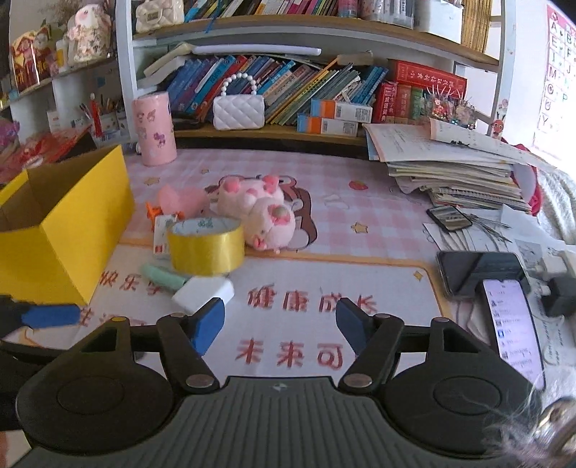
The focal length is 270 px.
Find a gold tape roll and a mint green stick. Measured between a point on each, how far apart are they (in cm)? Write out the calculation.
Gold tape roll: pixel (205, 244), depth ≈ 26.1 cm
Mint green stick: pixel (161, 276), depth ≈ 27.1 cm
Gap in the image plane ≈ 6.5 cm
Depth gap = 27.1 - 26.1 = 1.0 cm
Total distance = √(gap in the image plane² + depth gap²) = √(6.5² + 1.0²) = 6.6 cm
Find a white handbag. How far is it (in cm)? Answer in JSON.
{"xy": [237, 111], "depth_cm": 58.5}
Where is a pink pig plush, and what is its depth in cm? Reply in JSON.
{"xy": [258, 208], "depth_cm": 30.2}
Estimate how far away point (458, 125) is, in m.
0.514
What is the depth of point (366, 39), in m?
0.567
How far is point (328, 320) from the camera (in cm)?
25.7
